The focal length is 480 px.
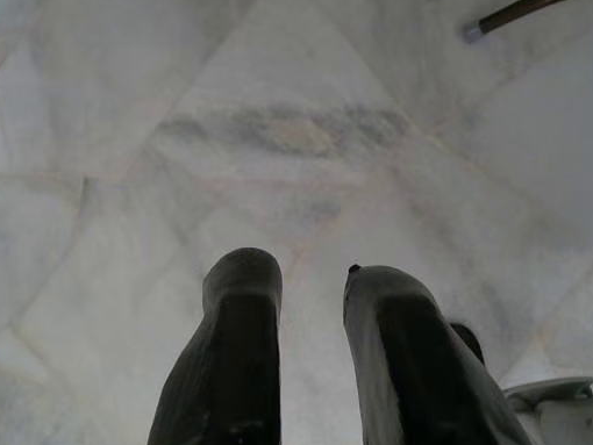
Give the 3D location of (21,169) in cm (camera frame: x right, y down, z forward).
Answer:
(-49.1, -9.6, 80.7)

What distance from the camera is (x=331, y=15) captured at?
2.410 feet

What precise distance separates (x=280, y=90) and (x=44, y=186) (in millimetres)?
442

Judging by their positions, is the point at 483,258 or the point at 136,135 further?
the point at 136,135

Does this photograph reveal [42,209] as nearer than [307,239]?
No

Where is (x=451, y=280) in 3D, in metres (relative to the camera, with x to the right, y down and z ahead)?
(0.214, 0.081, 0.662)

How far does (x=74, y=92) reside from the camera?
2.666 ft

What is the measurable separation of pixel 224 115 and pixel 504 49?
16.64 inches

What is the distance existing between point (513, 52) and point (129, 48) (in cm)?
61.9

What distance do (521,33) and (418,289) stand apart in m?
0.736

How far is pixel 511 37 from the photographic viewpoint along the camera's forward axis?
2.274 feet

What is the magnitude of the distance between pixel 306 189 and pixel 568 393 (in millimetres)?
448

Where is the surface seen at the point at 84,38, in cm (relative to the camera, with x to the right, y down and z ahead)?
(-38.5, -33.4, 82.9)

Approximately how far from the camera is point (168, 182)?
0.741 metres

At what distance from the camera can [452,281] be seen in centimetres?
66.2

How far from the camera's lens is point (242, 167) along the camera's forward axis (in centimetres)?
72.3

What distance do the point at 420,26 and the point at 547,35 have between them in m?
0.176

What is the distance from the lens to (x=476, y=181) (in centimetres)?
67.3

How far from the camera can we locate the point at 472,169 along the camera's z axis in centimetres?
67.6

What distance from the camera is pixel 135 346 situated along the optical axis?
0.716 metres

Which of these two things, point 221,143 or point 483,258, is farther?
point 221,143
